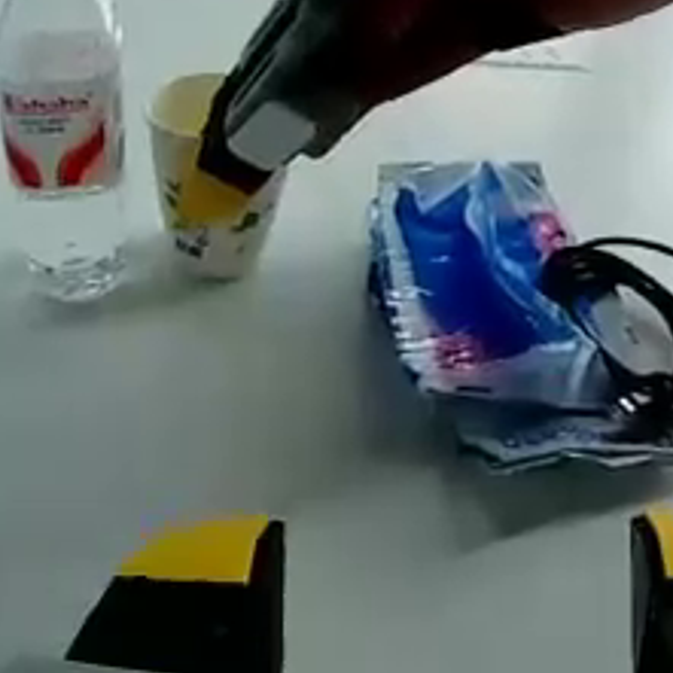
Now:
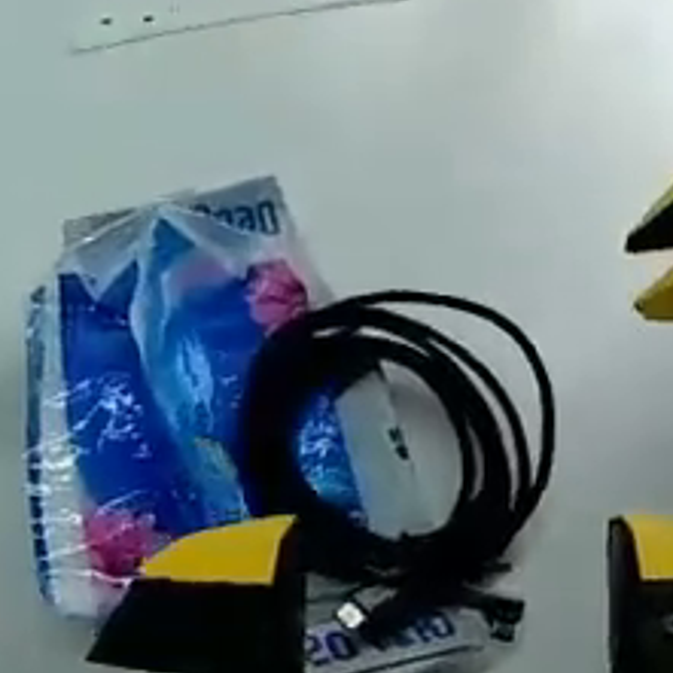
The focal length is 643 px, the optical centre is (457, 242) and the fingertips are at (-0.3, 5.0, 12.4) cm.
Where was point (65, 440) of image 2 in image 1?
[412, 289]
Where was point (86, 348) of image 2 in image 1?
[418, 239]
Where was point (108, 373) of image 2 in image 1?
[437, 256]
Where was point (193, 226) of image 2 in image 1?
[504, 175]
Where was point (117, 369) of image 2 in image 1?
[444, 255]
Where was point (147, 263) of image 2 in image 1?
[478, 187]
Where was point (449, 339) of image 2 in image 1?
[661, 279]
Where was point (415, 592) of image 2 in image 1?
[650, 415]
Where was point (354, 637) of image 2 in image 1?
[610, 435]
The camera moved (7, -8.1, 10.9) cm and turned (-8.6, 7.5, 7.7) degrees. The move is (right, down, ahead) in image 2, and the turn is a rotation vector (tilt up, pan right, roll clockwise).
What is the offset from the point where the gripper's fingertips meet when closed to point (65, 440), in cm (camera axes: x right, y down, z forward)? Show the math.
Match in image 1: (412, 289)
Lens distortion: too large to triangulate
Estimated depth ≈ 17.3 cm
Right of the camera ≈ -12.7 cm
Down from the camera ≈ 6.4 cm
From the fingertips = (right, down, depth) − fingertips = (-12.7, 6.4, 17.3) − (-0.3, 5.0, 12.4) = (-12.4, 1.4, 4.9) cm
Between the fingers? no
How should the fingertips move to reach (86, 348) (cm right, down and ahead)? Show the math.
Match in image 1: (418, 239)
Lens distortion: too large to triangulate
Estimated depth ≈ 19.8 cm
Right of the camera ≈ -13.1 cm
Down from the camera ≈ 3.8 cm
From the fingertips = (right, down, depth) − fingertips = (-13.1, 3.8, 19.8) − (-0.3, 5.0, 12.4) = (-12.8, -1.2, 7.4) cm
Between the fingers? no
